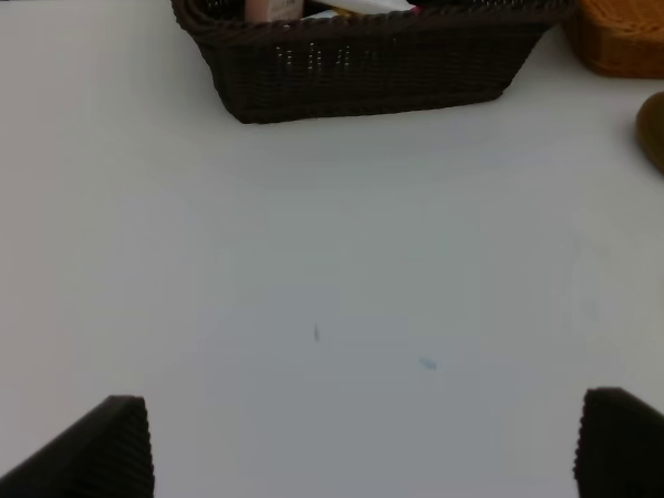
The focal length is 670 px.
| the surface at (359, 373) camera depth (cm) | 41.1 |
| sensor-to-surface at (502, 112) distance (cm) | 57.8 |
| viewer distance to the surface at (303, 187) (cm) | 50.4 |
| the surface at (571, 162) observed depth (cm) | 54.6 |
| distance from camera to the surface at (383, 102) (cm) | 54.4 |
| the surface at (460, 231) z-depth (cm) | 48.9 |
